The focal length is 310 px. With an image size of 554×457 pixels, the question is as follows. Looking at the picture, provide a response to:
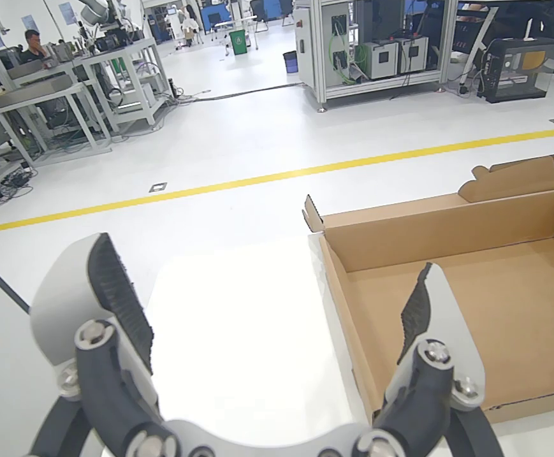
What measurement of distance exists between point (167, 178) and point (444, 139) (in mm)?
2078

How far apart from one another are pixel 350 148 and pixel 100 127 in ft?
9.37

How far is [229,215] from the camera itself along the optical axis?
186.1 centimetres

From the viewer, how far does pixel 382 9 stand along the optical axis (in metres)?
2.94

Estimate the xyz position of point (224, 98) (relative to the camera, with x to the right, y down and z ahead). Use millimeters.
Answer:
(-669, -1639, 3919)

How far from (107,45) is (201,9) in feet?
11.85

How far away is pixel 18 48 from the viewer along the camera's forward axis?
3617 mm

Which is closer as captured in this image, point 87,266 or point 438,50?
point 87,266

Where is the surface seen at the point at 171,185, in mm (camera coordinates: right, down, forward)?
(-800, -330, 2314)

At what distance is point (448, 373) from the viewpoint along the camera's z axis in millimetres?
71

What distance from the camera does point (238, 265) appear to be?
45.4 cm

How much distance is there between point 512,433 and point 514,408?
0.03 meters

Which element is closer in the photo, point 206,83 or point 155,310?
point 155,310

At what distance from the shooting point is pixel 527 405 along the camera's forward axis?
0.23 meters

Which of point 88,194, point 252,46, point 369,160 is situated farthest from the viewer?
point 252,46

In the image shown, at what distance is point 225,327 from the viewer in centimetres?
37.0

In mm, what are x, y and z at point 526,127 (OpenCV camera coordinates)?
(1769, -717, 2187)

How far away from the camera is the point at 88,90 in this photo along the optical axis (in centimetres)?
338.3

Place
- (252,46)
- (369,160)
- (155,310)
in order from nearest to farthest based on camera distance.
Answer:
(155,310)
(369,160)
(252,46)

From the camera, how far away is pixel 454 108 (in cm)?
259.8

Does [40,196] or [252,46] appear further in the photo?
[252,46]

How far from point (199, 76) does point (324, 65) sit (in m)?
2.66

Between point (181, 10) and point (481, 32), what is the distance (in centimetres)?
534.8
